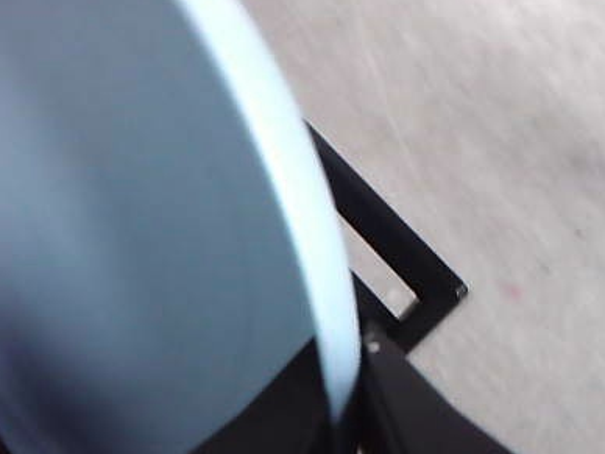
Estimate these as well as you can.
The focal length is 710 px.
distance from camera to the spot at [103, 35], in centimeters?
14.2cm
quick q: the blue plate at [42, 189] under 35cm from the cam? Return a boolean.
true
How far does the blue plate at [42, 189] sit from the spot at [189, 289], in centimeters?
4.7cm
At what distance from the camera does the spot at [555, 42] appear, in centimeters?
62.9cm
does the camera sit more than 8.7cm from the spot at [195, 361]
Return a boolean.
true
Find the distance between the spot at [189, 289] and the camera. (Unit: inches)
6.1in
